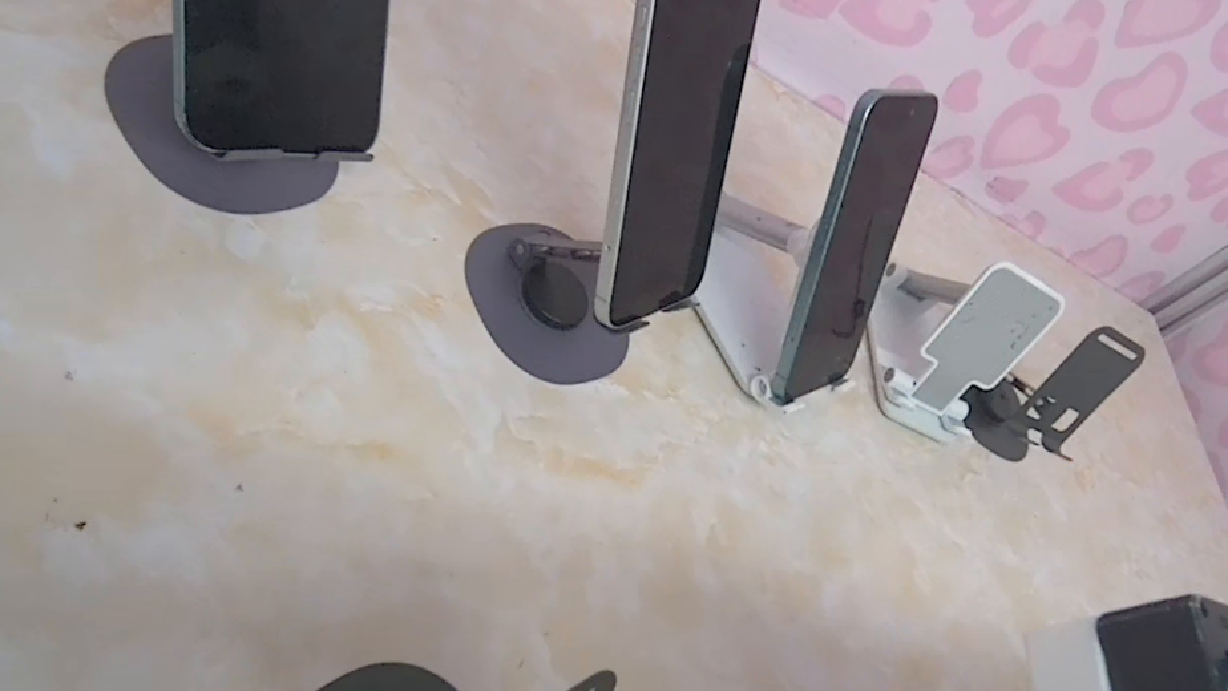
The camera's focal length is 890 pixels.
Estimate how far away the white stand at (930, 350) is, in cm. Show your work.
Physical span ≈ 10.4 cm
Edges: (883, 411), (999, 262)
Apparent span = sqrt((999 - 883)^2 + (411 - 262)^2) = 189 px
Depth = focal length * physical span / apparent span = 890 * 10.4 / 189 = 49.0 cm
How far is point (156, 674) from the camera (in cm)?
26.6
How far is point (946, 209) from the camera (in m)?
0.729
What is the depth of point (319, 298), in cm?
35.4
